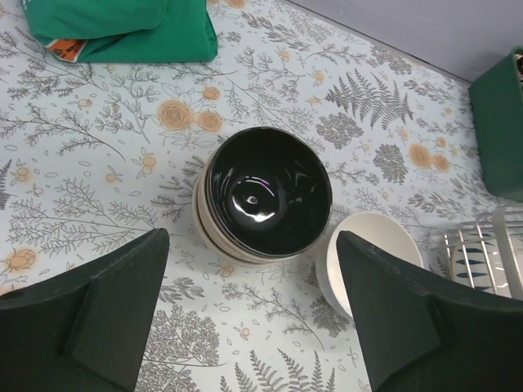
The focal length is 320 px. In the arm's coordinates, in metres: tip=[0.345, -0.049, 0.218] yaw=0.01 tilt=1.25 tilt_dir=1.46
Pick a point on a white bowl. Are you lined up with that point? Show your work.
White bowl: pixel (374, 228)
Going straight down, the gripper lands at: (187, 279)
Offset right in the image ≈ 0.191 m
Offset up in the image ≈ 0.057 m
Image right, in the arm's axes = (cos(yaw), sin(yaw)) = (cos(0.01), sin(0.01)) = (1.000, 0.010)
Image up, in the arm's axes = (-sin(yaw), cos(yaw)) = (-0.010, 1.000)
Move = offset right × image right + offset up × image up = 0.191 × (1.000, 0.010) + 0.057 × (-0.010, 1.000) = (0.190, 0.059) m
Goal = tip + move = (0.345, -0.049) + (0.190, 0.059) = (0.535, 0.010) m
Distance to move = √(0.190² + 0.059²) = 0.199 m
Lined up (within 0.02 m)? 0.199 ≥ 0.02, so no
